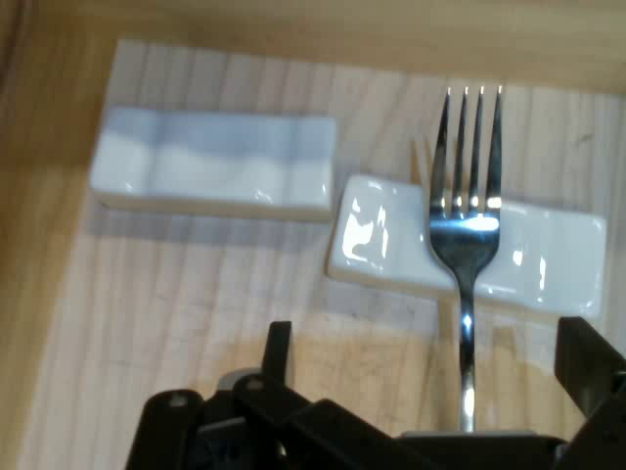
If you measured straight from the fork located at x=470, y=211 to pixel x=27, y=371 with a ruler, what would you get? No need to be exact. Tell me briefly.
204 millimeters
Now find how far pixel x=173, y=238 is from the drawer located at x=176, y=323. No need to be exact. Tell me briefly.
approx 38 millimeters
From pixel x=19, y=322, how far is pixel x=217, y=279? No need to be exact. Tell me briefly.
About 93 millimeters, straight-line.
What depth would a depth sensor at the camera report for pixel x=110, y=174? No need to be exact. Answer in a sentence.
It's about 257 millimeters away.
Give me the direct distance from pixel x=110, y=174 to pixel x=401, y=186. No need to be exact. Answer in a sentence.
I'd say 125 millimeters.
